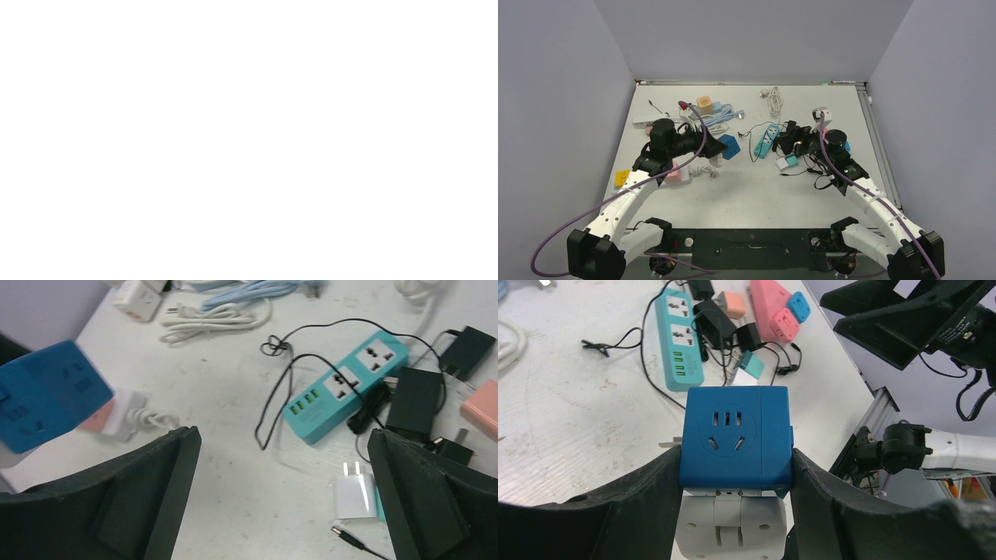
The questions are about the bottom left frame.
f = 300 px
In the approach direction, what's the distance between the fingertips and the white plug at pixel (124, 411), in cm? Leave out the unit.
20.5
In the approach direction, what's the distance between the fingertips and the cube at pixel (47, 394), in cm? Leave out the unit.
5.4
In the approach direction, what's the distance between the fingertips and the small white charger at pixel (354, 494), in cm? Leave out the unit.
3.6
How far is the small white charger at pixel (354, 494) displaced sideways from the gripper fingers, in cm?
6.8 right
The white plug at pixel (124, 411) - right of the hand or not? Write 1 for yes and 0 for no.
0
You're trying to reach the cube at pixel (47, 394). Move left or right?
left
